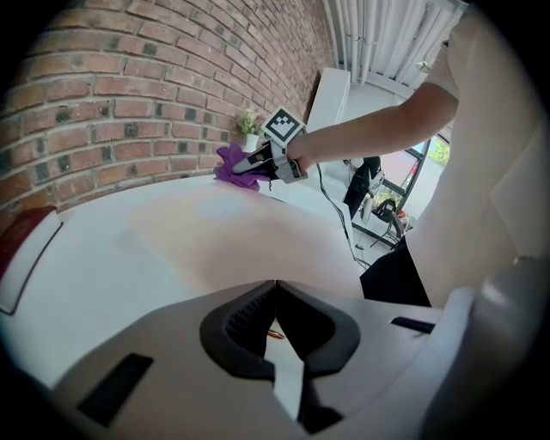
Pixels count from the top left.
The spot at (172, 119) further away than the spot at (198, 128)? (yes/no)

no

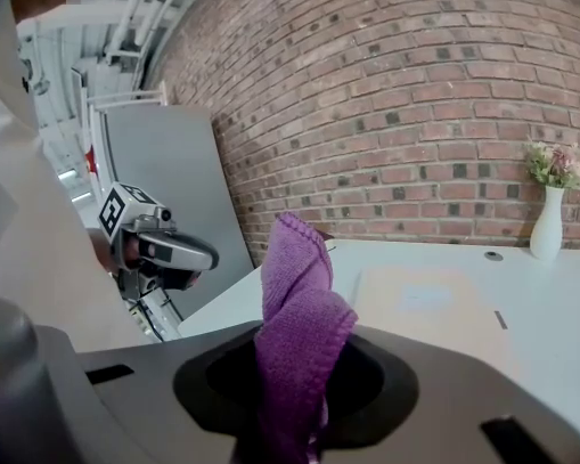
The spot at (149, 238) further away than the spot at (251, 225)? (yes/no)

no

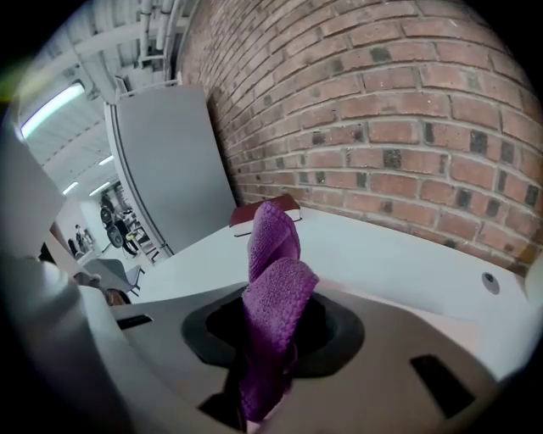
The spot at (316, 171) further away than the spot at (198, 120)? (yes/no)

no

